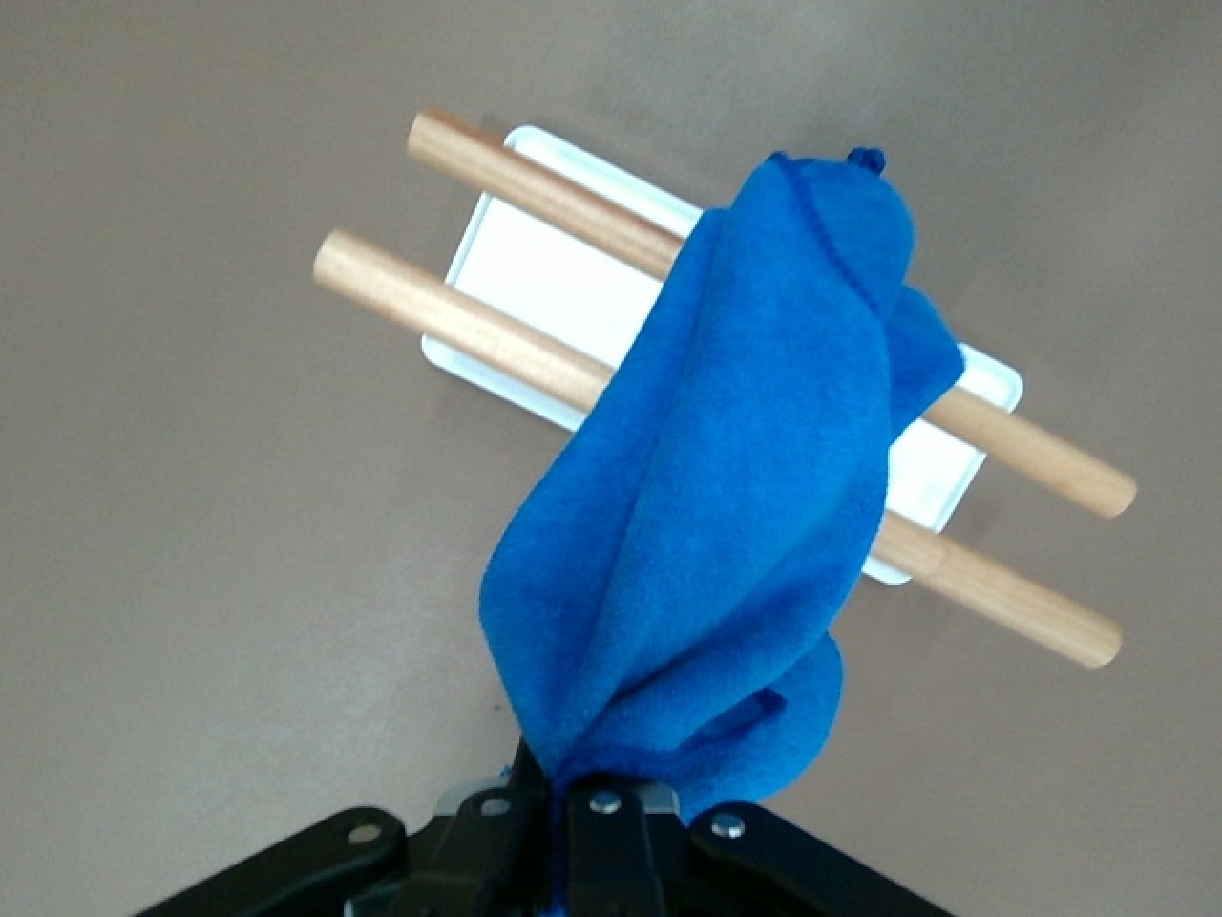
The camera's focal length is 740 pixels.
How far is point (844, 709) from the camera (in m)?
0.350
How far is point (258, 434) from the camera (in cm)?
33.8
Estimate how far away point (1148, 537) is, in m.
0.328
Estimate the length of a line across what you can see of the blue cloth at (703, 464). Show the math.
Actual span ≈ 7.1 cm
Edges: (587, 422), (876, 528)
Apparent span = √((876 - 587)² + (528 - 422)²) = 308 px
